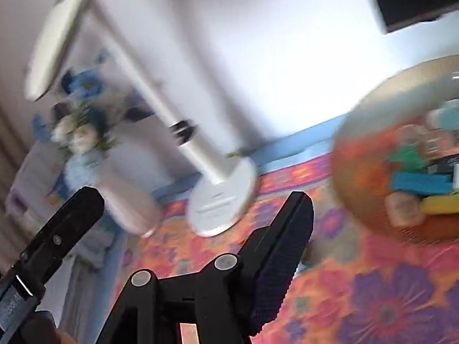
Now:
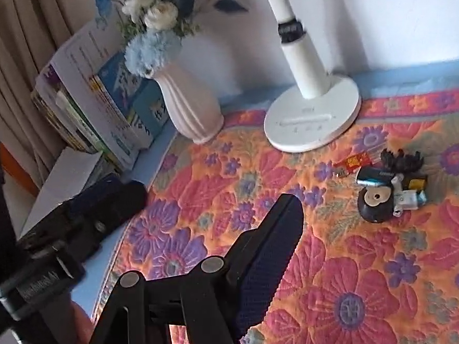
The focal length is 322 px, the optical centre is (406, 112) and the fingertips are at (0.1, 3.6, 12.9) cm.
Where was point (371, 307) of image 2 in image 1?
out of view
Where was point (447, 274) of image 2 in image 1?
[328, 332]
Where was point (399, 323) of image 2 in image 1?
out of view
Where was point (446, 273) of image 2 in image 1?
[327, 331]
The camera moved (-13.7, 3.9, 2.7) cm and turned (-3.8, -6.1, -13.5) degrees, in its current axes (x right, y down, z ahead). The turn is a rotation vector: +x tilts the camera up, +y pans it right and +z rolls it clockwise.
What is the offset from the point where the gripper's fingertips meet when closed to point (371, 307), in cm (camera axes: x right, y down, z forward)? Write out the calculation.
Same point in image 1: out of view, so can't triangulate
Depth by eye ~ 25.2 cm
Right of the camera ~ -3.2 cm
Down from the camera ~ 17.7 cm
From the fingertips = (right, down, depth) - fingertips = (-3.2, 17.7, 25.2) - (0.1, 3.6, 12.9) = (-3.3, 14.1, 12.3) cm
Between the fingers? no
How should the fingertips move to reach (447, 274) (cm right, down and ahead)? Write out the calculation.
Same point in image 1: (328, 332)
Lens distortion: too large to triangulate
Depth by eye ~ 26.5 cm
Right of the camera ~ 3.8 cm
Down from the camera ~ 14.8 cm
From the fingertips = (right, down, depth) - fingertips = (3.8, 14.8, 26.5) - (0.1, 3.6, 12.9) = (3.7, 11.2, 13.6) cm
Between the fingers? no
